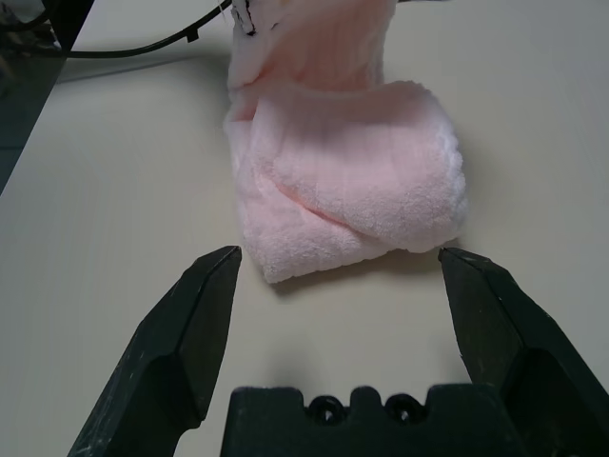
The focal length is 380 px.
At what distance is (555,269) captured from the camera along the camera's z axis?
192 millimetres

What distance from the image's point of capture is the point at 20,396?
147 millimetres

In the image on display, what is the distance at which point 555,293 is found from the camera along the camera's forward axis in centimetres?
18.3

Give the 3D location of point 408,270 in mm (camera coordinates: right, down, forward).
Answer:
(56, 20, 190)

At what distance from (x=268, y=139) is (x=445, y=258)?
10.6 cm

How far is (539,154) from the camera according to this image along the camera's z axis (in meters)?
0.25

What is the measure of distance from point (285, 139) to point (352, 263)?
0.234ft

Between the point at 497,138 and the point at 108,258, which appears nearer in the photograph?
the point at 108,258

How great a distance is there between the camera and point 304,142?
18.6 centimetres

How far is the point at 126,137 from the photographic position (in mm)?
253

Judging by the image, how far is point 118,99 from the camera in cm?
28.3

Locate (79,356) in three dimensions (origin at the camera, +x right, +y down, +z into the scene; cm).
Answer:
(-9.3, 5.3, 15.8)

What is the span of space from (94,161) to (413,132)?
0.19m

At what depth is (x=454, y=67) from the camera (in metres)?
0.33

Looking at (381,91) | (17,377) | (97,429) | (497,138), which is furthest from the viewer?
(497,138)

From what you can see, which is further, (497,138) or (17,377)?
(497,138)

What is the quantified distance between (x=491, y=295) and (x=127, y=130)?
0.25m

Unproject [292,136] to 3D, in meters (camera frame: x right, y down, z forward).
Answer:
(-0.003, -0.047, 0.189)

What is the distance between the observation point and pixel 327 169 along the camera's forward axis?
0.576 feet

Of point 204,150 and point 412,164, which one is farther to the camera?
point 204,150

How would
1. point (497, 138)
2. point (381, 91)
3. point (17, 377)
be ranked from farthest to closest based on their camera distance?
point (497, 138) → point (381, 91) → point (17, 377)

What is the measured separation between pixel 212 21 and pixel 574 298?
389 mm

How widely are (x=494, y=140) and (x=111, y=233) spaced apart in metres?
0.25
